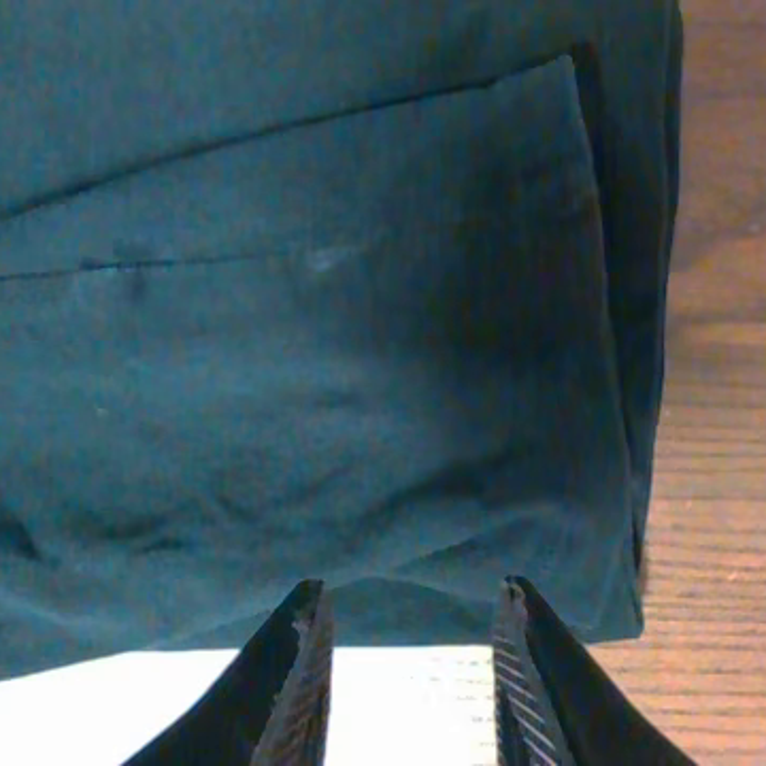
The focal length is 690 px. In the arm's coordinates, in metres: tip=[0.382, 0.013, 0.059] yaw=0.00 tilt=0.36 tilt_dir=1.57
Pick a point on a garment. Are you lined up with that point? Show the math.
Garment: pixel (203, 262)
Where the gripper would land: (413, 505)
Offset right in the image: about -0.050 m
Offset up in the image: about 0.058 m
Image right, in the arm's axes = (cos(yaw), sin(yaw)) = (cos(0.00), sin(0.00)) = (1.000, 0.000)
Image up, in the arm's axes = (-sin(yaw), cos(yaw)) = (0.000, 1.000)
Move = offset right * image right + offset up * image up = -0.050 * (1.000, 0.000) + 0.058 * (0.000, 1.000) = (-0.050, 0.058) m
Goal = tip + move = (0.382, 0.013) + (-0.050, 0.058) = (0.332, 0.071) m
Length of the move = sqrt((-0.050)^2 + 0.058^2) = 0.077 m
Lined up (within 0.02 m)? 0.077 >= 0.02, so no
